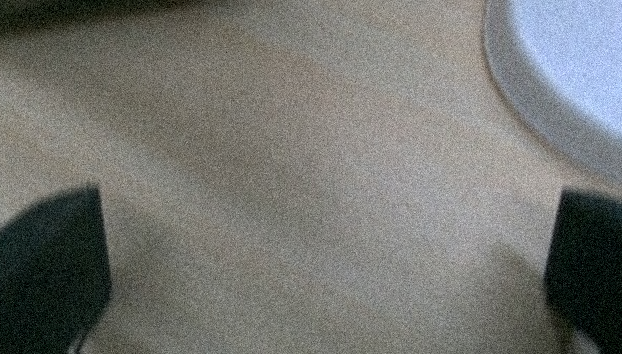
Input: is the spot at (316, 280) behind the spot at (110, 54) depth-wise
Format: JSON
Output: {"estimate": false}
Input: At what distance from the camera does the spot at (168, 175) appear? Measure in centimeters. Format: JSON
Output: {"estimate_cm": 10.7}
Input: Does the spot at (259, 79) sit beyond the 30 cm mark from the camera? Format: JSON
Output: {"estimate": false}
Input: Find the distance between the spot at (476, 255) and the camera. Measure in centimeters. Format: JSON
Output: {"estimate_cm": 10.2}
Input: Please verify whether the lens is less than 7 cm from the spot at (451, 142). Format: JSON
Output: {"estimate": false}
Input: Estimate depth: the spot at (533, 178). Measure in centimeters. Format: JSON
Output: {"estimate_cm": 11.2}
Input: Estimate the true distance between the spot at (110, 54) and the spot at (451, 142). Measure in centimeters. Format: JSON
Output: {"estimate_cm": 9.3}
